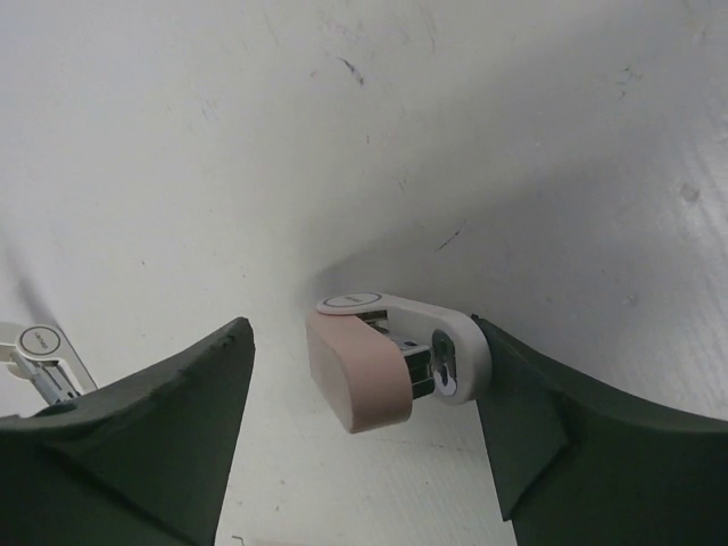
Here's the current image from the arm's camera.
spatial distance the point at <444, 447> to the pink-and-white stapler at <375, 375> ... 0.069 m.
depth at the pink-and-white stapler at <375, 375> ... 0.114 m.
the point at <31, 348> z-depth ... 0.267 m.
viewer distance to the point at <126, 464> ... 0.070 m.
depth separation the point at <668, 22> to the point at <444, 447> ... 0.052 m.
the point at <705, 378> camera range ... 0.122 m.
